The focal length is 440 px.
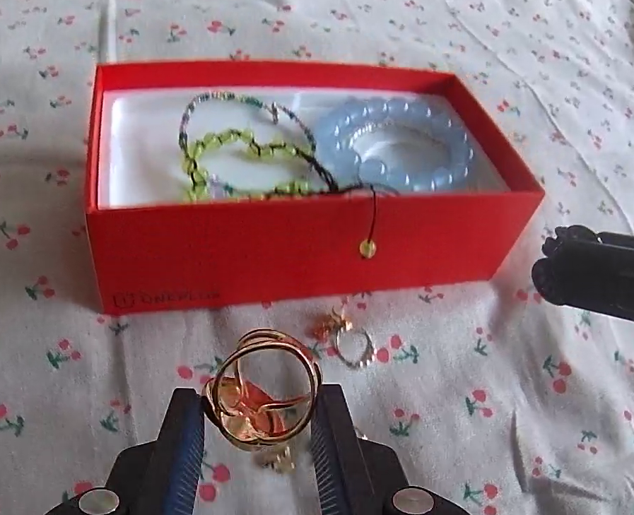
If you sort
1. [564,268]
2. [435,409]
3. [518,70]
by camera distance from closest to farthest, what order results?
1. [564,268]
2. [435,409]
3. [518,70]

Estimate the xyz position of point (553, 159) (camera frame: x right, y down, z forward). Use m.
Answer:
(0.158, -0.064, 0.316)

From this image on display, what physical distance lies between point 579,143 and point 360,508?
340mm

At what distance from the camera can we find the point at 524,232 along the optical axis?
0.863ft

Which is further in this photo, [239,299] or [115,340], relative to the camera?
[239,299]

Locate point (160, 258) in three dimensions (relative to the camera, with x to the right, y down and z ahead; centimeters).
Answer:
(-5.4, 0.0, 17.3)

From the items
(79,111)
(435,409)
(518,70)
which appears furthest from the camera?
(518,70)

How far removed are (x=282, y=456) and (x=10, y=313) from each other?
11.6cm

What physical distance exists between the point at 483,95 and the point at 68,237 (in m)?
0.285

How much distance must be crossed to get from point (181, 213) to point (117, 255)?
0.028 meters

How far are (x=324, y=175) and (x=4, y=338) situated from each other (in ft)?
0.461

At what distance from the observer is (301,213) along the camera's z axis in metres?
0.174

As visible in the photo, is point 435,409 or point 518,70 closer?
point 435,409

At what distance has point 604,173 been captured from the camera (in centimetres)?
32.1

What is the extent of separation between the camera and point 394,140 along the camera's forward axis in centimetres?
23.6

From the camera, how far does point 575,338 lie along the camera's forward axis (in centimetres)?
22.8

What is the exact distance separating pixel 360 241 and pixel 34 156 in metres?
0.163

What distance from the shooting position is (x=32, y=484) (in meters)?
0.142

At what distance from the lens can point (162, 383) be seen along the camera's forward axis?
178 millimetres

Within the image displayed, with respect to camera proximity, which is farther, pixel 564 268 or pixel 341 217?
pixel 341 217

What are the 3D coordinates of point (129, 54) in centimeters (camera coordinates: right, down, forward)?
(-11.3, -12.6, 28.8)

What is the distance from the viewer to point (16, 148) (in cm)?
22.5

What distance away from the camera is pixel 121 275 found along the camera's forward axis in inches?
6.87
